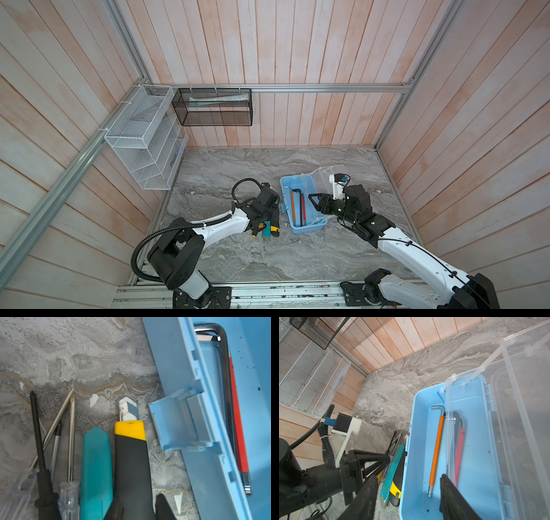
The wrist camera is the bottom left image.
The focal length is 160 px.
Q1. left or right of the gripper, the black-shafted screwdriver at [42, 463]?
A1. left

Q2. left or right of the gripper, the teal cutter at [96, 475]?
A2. left

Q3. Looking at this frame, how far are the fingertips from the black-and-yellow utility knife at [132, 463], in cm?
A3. 5.6

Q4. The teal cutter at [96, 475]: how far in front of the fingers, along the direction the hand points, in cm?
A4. 4.4

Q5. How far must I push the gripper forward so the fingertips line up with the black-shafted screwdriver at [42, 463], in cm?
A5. 3.8

